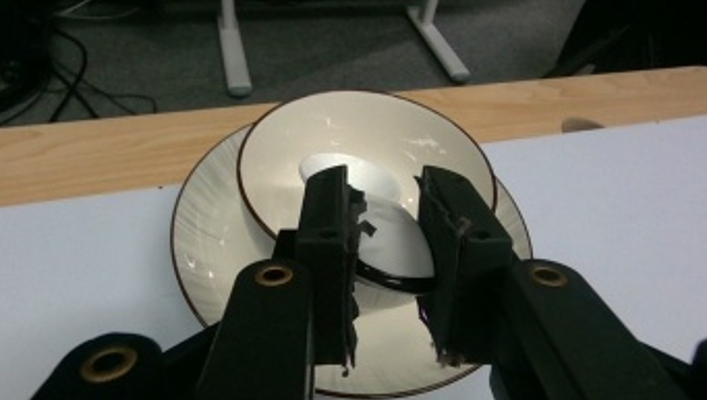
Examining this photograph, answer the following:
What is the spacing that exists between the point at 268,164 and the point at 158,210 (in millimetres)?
88

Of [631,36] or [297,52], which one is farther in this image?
[297,52]

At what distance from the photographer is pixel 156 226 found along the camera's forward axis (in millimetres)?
250

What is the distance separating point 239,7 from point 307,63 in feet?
1.453

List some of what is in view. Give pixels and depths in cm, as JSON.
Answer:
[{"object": "matching plate", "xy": [208, 243], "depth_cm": 22.2}, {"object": "cream bowl", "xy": [370, 146], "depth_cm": 24.2}]

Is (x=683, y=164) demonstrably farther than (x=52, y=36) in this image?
No

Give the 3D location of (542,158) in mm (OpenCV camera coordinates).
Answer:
(138, -31, 332)

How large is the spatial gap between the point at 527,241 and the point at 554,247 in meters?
0.054

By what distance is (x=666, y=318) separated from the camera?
0.254m

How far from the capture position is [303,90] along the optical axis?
1399 millimetres

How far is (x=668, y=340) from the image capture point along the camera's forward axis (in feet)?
0.804

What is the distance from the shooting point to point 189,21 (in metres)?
1.585

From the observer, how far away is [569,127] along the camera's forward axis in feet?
1.312

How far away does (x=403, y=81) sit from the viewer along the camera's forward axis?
150.5cm

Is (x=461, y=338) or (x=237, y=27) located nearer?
(x=461, y=338)

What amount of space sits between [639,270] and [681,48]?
128.9cm

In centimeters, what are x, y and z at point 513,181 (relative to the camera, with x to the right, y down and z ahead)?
(11.0, -1.3, 31.3)

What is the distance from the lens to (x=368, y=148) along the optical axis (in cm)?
24.3
